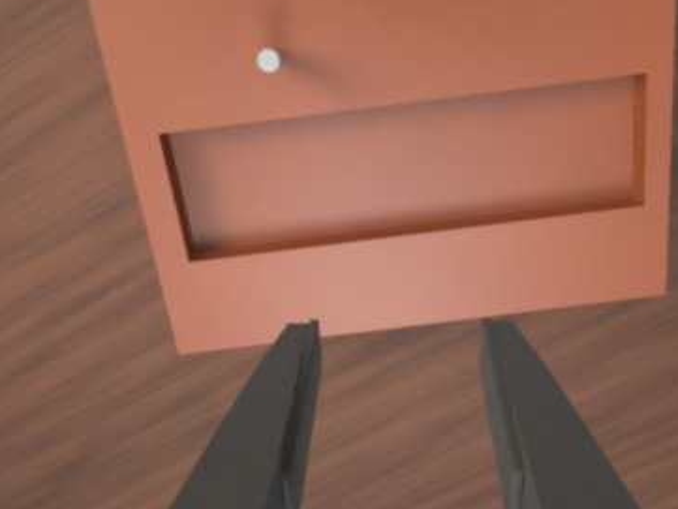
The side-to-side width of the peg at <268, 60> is 0.7 cm.
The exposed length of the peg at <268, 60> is 3.0 cm.
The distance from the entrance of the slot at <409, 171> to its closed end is 1.3 cm.
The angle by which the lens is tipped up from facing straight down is 19 deg.
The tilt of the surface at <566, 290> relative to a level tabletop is 0 deg.
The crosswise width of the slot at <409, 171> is 5.0 cm.
